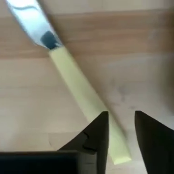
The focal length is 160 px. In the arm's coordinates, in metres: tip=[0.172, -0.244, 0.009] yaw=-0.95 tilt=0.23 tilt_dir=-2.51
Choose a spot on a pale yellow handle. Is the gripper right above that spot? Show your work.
Pale yellow handle: at (75, 82)
Going straight down, the gripper lands at: (118, 97)
Gap right in the picture ≈ -0.033 m
Gap up in the picture ≈ 0.017 m
Picture right, in the arm's axes = (cos(yaw), sin(yaw)) = (cos(-0.95), sin(-0.95)) = (0.582, -0.813)
Picture up, in the arm's axes = (-sin(yaw), cos(yaw)) = (0.813, 0.582)
Move = gap right · picture right + gap up · picture up = -0.033 · (0.582, -0.813) + 0.017 · (0.813, 0.582) = (-0.005, 0.037) m
New position = tip + move = (0.172, -0.244) + (-0.005, 0.037) = (0.167, -0.207) m
Distance to move = √((-0.005)² + 0.037²) = 0.037 m
Lined up (within 0.02 m)? 0.037 ≥ 0.02, so no
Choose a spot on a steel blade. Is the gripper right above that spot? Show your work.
Steel blade: at (29, 19)
Going straight down, the gripper lands at: (118, 97)
Gap right in the picture ≈ -0.057 m
Gap up in the picture ≈ 0.059 m
Picture right, in the arm's axes = (cos(yaw), sin(yaw)) = (cos(-0.95), sin(-0.95)) = (0.582, -0.813)
Picture up, in the arm's axes = (-sin(yaw), cos(yaw)) = (0.813, 0.582)
Move = gap right · picture right + gap up · picture up = -0.057 · (0.582, -0.813) + 0.059 · (0.813, 0.582) = (0.015, 0.081) m
New position = tip + move = (0.172, -0.244) + (0.015, 0.081) = (0.187, -0.163) m
Distance to move = √(0.015² + 0.081²) = 0.082 m
Lined up (within 0.02 m)? 0.082 ≥ 0.02, so no
